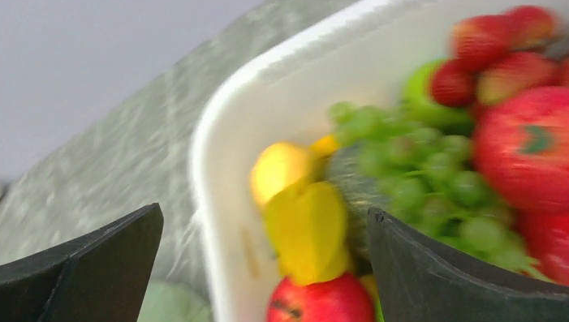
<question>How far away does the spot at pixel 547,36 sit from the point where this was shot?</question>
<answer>Relative to the camera, the spot at pixel 547,36 sits at a depth of 9.2 in.</answer>
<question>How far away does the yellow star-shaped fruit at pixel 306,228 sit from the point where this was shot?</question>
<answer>Relative to the camera, the yellow star-shaped fruit at pixel 306,228 sits at a depth of 8.8 in.</answer>
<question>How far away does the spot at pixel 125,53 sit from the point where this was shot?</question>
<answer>Relative to the camera, the spot at pixel 125,53 sits at a depth of 20.9 in.</answer>
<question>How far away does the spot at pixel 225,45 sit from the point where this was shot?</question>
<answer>Relative to the camera, the spot at pixel 225,45 sits at a depth of 21.6 in.</answer>
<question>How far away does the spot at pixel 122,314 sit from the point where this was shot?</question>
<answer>Relative to the camera, the spot at pixel 122,314 sits at a depth of 4.3 in.</answer>
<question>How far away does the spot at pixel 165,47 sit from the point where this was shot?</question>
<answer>Relative to the camera, the spot at pixel 165,47 sits at a depth of 21.7 in.</answer>
